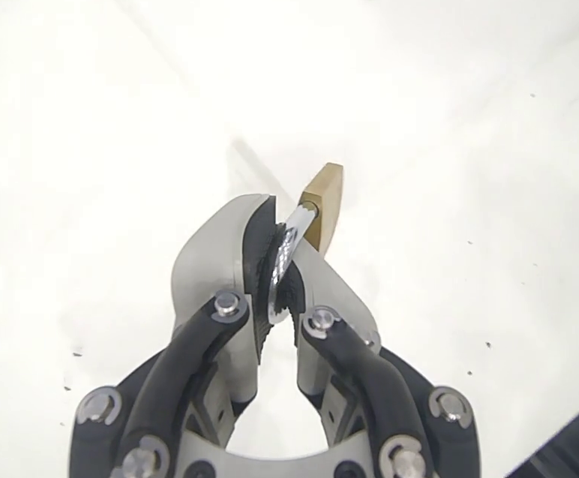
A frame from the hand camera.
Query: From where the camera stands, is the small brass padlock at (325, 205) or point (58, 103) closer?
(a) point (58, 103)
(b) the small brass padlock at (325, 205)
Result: (b) the small brass padlock at (325, 205)
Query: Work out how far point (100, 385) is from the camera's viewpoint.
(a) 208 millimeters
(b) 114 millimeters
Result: (a) 208 millimeters
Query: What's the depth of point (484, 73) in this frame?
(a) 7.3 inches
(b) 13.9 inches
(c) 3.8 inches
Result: (a) 7.3 inches
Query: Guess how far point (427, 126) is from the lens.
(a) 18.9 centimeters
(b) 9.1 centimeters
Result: (a) 18.9 centimeters
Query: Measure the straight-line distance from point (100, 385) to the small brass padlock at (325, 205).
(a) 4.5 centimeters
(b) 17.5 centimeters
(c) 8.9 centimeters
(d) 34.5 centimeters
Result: (b) 17.5 centimeters
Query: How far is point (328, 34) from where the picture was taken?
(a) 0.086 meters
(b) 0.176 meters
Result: (b) 0.176 meters
